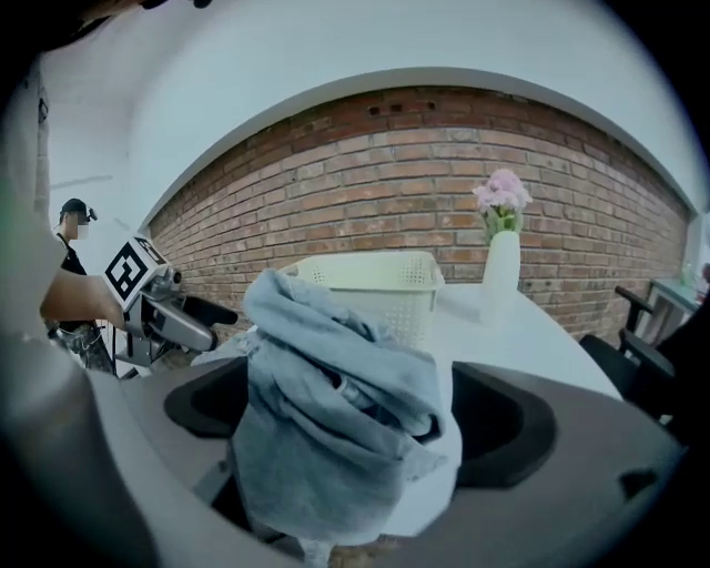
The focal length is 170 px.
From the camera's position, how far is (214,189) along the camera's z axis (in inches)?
26.93

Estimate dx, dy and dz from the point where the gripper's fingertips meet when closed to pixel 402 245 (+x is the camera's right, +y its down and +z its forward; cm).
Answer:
(19.2, -18.1, 44.8)

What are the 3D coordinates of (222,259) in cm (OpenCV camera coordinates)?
(-72.6, -13.8, 83.5)

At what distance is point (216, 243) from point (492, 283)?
3.905 feet

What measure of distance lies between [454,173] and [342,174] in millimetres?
369

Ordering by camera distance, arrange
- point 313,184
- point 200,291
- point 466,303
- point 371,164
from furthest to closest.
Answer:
1. point 200,291
2. point 313,184
3. point 371,164
4. point 466,303

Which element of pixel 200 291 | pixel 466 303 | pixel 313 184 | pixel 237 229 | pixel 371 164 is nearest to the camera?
pixel 466 303

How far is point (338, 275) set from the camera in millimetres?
502

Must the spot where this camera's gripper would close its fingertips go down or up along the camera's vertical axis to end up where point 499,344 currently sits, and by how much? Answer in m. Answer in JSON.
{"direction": "down", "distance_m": 0.069}

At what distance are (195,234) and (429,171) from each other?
130.8 cm

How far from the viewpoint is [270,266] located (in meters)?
0.748

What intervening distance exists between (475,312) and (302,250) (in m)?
0.631

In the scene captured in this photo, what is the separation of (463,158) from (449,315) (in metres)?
0.488

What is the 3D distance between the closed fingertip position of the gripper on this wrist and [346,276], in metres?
0.395

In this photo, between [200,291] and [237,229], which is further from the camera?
[200,291]

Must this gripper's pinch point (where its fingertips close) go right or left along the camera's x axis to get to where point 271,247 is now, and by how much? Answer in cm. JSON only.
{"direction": "left", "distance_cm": 33.8}

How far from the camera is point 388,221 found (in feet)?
1.766

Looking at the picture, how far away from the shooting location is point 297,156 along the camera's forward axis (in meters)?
0.533

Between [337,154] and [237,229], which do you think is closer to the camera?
[337,154]

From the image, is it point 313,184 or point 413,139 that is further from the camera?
point 313,184

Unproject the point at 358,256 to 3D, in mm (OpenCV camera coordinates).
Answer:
(29, -73, 462)

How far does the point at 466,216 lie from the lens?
0.459 meters

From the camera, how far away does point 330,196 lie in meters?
0.562

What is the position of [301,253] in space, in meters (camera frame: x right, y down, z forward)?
(-0.195, -0.122, 0.676)

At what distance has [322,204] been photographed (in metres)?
0.579

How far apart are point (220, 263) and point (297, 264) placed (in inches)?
28.59

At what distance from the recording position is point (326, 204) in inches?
22.61
